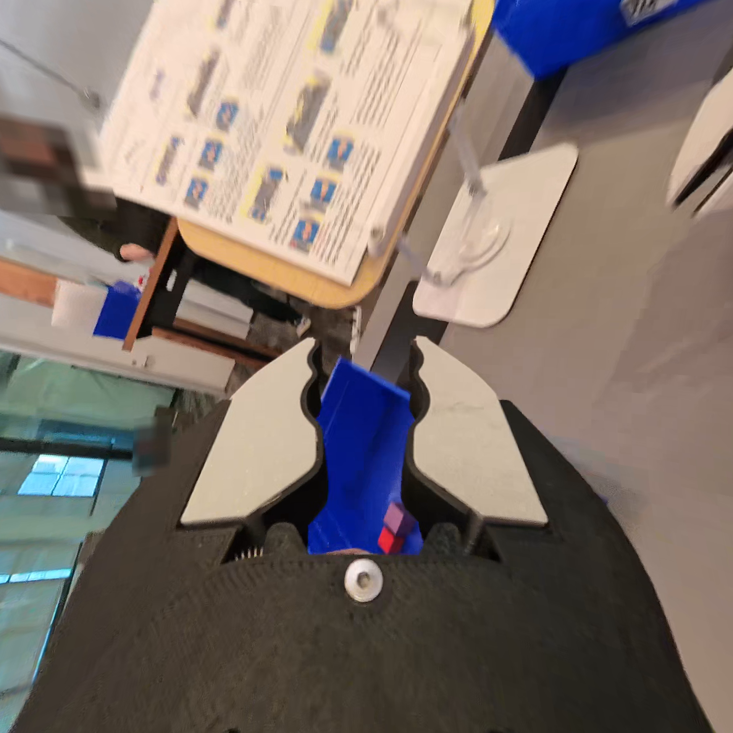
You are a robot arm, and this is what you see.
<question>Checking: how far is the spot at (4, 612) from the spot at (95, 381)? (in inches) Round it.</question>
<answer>112 inches</answer>
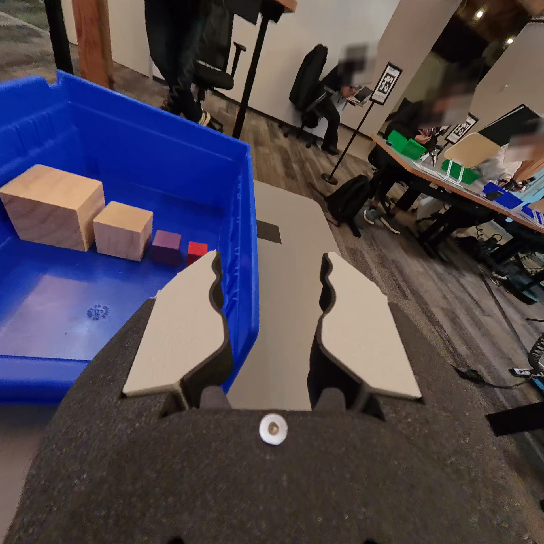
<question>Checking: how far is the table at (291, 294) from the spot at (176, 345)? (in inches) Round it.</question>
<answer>9 inches</answer>
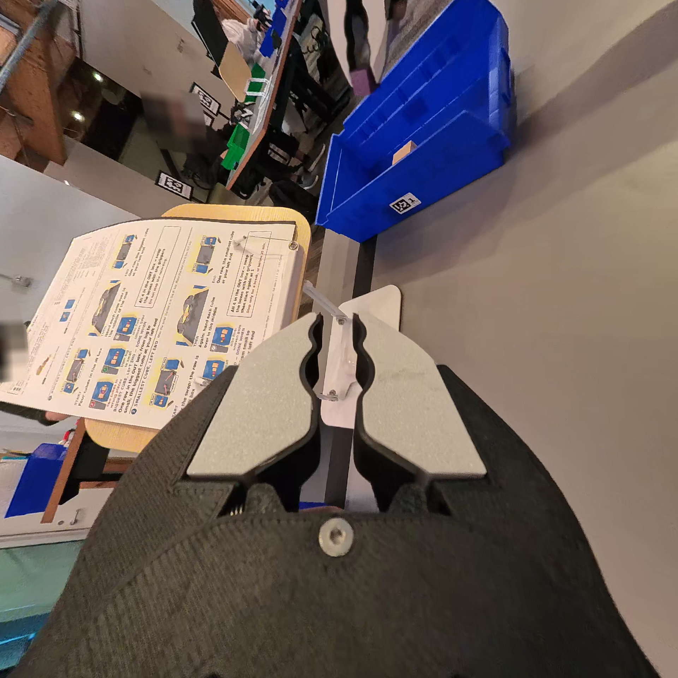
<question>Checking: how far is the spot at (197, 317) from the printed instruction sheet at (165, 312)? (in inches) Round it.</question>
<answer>2 inches</answer>
